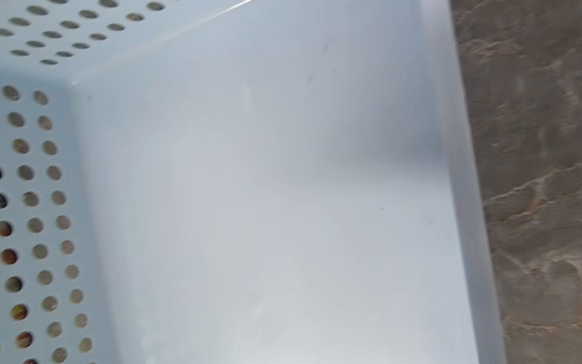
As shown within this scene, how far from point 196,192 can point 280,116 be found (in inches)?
2.71

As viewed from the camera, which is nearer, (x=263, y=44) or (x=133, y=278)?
(x=263, y=44)

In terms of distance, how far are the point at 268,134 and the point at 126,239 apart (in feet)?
0.41

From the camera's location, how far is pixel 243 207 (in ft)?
0.71

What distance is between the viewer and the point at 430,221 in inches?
6.51

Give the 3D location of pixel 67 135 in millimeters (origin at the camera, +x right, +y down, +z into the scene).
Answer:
(-149, -27, 281)

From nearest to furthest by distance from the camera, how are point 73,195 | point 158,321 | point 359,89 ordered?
point 359,89
point 158,321
point 73,195

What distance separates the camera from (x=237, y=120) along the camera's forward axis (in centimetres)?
21.6

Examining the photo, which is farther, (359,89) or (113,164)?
(113,164)

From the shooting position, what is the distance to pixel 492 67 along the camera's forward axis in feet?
0.51

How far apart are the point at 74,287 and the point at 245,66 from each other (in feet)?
0.60

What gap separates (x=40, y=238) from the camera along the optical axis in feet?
0.85

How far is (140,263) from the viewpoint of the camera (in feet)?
0.83

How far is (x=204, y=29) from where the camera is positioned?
226 millimetres

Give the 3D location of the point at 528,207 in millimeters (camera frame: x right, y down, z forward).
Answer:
(101, 10, 147)

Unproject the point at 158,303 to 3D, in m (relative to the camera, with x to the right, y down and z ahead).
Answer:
(-0.084, 0.074, 0.248)

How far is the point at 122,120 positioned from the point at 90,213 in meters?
0.07

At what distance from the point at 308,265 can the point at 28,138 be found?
0.20 meters

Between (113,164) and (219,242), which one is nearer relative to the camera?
(219,242)

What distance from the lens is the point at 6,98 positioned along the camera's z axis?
10.31 inches

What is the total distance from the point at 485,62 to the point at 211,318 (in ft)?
0.64

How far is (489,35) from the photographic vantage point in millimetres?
156

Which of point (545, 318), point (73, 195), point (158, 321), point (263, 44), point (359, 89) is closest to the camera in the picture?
point (545, 318)
